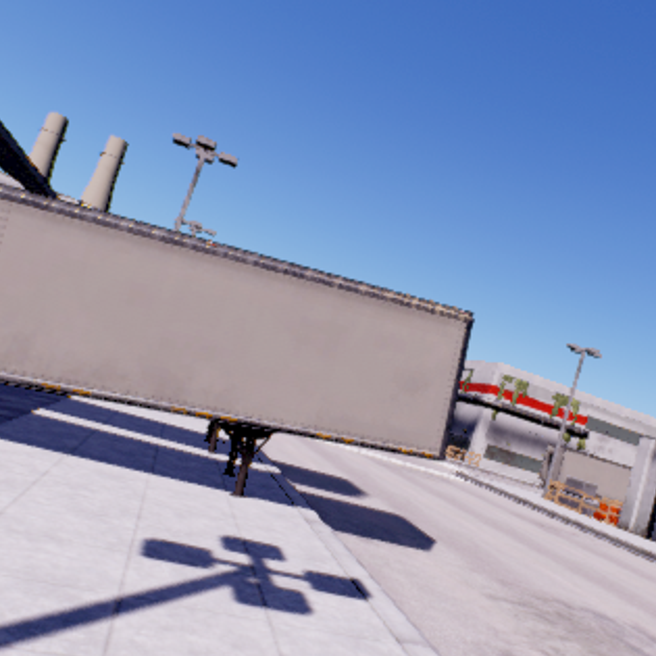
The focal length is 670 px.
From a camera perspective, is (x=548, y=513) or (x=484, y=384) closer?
(x=548, y=513)

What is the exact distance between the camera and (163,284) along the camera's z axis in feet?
37.2

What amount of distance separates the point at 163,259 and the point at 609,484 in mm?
44090

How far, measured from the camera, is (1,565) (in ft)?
19.0

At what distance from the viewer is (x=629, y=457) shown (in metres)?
70.6

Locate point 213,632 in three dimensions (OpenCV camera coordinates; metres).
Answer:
(-0.85, 2.40, 5.43)

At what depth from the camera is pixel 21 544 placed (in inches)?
253

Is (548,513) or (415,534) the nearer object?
(415,534)

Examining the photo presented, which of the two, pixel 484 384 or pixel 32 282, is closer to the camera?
pixel 32 282

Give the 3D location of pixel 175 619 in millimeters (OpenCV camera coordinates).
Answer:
(-1145, 2318, 5513)

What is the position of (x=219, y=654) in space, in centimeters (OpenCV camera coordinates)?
(-74, 240, 502)

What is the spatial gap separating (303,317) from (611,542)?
2015 cm

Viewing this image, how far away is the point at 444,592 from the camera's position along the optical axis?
9.82 m

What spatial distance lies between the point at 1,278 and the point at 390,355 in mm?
6095

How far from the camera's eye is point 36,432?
41.6 ft

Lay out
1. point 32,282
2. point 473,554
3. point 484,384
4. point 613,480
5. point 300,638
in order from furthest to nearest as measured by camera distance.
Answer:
point 484,384
point 613,480
point 473,554
point 32,282
point 300,638

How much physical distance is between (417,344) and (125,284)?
493cm

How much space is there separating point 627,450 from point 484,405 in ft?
63.3

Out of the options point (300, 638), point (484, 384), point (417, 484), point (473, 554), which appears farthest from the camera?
point (484, 384)

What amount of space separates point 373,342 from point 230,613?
663 centimetres

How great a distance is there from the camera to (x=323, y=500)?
15.7 m

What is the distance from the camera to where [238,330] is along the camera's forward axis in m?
11.5

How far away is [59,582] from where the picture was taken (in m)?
5.74
